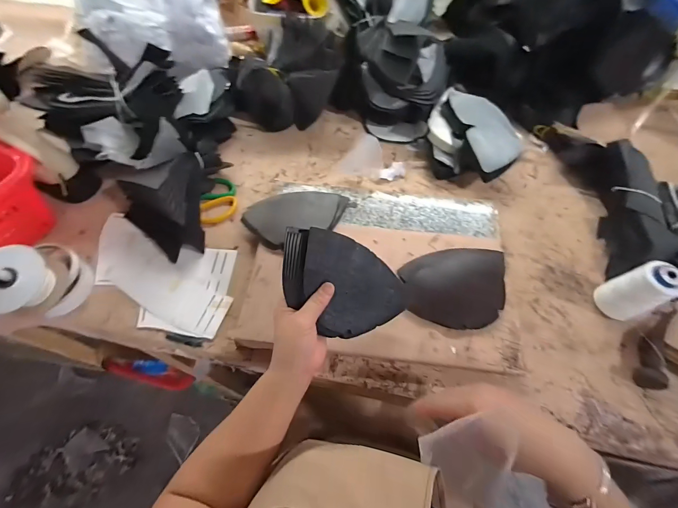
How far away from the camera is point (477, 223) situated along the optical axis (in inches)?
21.32

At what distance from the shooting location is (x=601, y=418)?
0.41m

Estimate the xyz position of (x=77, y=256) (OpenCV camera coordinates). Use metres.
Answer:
(-0.418, 0.005, 0.505)

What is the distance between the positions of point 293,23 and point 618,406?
85.8 centimetres

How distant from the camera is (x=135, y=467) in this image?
1.00 meters

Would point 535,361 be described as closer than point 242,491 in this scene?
No

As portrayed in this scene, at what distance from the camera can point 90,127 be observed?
51.2 centimetres

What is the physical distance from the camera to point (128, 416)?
1103mm

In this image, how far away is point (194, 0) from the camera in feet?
2.29

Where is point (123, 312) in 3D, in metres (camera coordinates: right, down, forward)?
(-0.335, 0.091, 0.490)

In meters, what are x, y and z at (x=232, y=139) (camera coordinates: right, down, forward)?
(-0.228, -0.246, 0.676)

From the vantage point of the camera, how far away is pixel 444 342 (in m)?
0.44

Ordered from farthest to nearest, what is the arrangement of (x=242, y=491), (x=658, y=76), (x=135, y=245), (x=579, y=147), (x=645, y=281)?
(x=658, y=76)
(x=579, y=147)
(x=135, y=245)
(x=645, y=281)
(x=242, y=491)

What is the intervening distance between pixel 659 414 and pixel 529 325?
176 millimetres

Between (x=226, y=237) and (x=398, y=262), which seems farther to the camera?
(x=226, y=237)

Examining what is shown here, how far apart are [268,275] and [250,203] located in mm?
171

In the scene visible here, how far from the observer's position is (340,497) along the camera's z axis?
0.903ft

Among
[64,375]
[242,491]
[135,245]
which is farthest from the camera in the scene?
[64,375]

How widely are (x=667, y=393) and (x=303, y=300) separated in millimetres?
486

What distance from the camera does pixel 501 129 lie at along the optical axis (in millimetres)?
595

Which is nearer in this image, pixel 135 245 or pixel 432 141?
pixel 135 245

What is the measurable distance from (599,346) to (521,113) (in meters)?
0.49

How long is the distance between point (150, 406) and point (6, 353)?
0.67 meters
